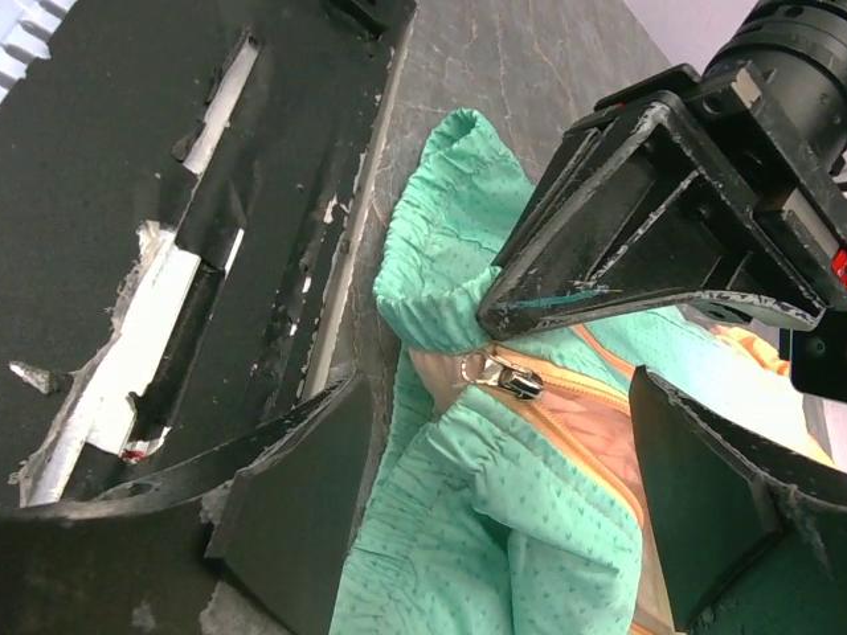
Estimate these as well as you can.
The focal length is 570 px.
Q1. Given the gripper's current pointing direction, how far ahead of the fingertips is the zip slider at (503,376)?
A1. 0.019 m

